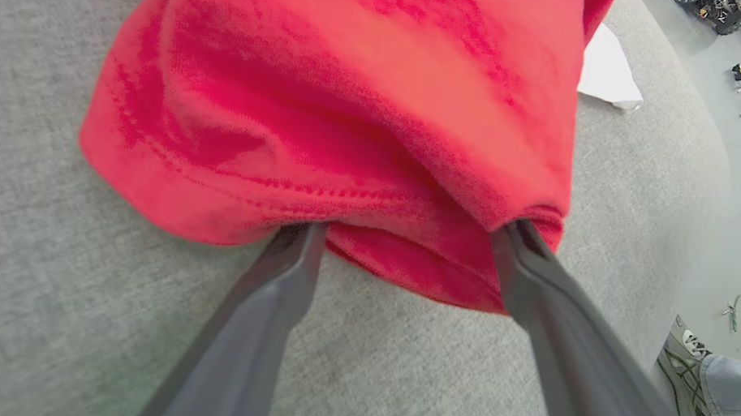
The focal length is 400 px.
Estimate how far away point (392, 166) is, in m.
0.092
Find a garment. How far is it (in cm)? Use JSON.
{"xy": [337, 86], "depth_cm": 8.0}
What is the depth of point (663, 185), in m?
0.287
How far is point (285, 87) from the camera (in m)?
0.084
